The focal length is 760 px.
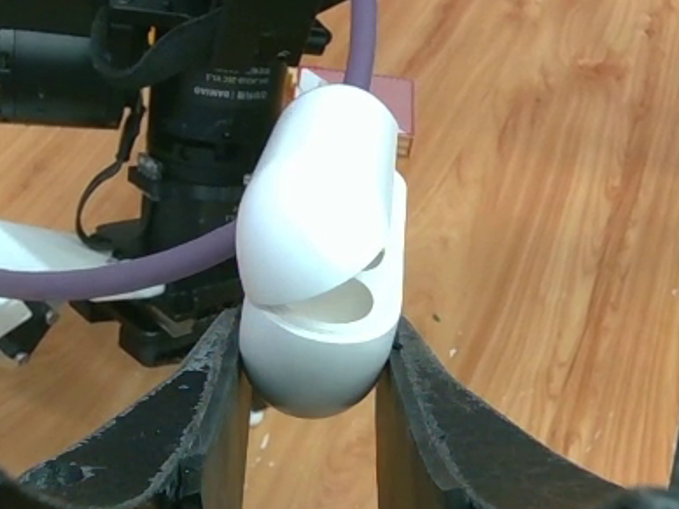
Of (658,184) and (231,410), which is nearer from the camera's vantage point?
(231,410)

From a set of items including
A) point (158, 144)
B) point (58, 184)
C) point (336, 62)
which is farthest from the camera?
point (336, 62)

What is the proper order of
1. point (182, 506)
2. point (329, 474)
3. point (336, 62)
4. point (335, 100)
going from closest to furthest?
point (182, 506)
point (335, 100)
point (329, 474)
point (336, 62)

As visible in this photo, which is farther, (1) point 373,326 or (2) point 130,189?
(2) point 130,189

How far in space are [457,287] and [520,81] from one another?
0.224 metres

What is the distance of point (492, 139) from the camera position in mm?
580

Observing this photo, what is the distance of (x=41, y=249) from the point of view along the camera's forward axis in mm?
303

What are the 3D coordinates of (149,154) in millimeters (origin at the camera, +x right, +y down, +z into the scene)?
(-79, -41, 311)

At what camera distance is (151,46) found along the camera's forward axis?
268 millimetres

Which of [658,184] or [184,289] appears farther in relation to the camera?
[658,184]

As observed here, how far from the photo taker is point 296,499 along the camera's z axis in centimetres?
39.9

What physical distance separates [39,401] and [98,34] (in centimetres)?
23.4

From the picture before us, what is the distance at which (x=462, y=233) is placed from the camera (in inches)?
20.48

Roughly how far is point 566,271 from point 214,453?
17.75 inches

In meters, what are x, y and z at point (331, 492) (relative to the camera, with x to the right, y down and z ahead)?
(-0.004, 0.126, 0.404)

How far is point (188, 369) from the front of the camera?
112 mm

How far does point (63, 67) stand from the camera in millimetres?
271

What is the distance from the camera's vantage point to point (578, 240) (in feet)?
1.728

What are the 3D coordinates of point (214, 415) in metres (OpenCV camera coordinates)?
(-0.016, 0.020, 0.095)

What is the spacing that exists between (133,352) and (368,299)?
8.85 inches

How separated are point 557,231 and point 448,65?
18.2cm

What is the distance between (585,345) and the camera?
476 mm

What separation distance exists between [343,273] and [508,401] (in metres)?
0.364
